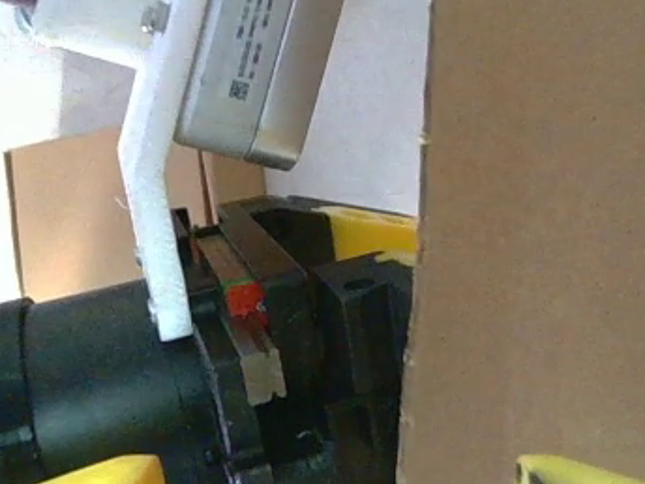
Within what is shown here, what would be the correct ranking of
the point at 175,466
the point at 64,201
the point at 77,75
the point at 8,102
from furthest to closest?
the point at 8,102 > the point at 77,75 > the point at 64,201 > the point at 175,466

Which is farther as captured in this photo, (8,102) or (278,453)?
(8,102)

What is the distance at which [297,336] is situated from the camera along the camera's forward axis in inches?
5.56

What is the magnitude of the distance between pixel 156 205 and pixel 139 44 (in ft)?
0.13

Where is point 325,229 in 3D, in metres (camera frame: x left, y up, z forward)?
(-0.001, 0.003, 0.193)

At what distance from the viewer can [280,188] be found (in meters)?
0.40

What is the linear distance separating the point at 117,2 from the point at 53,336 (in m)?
0.07

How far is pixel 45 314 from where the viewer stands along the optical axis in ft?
0.51

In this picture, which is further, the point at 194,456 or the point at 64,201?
the point at 64,201

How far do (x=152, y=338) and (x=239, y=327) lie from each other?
22 mm

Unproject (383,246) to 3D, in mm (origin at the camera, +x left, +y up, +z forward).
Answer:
(-16, -1, 194)

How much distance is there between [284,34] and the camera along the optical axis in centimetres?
13.5

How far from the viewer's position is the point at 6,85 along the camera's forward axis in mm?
560

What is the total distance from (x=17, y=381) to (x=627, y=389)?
0.393 ft

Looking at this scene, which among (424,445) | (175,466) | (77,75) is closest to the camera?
(424,445)

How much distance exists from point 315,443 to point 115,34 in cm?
9.0

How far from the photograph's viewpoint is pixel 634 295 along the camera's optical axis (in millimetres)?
145

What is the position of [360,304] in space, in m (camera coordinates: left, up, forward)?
(-0.007, -0.011, 0.136)

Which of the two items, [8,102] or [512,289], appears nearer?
[512,289]

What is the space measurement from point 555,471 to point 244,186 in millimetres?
320

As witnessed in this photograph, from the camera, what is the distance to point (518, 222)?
11.6cm

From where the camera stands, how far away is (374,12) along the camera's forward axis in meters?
0.35

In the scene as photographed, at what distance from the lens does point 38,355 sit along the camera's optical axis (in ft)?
0.47
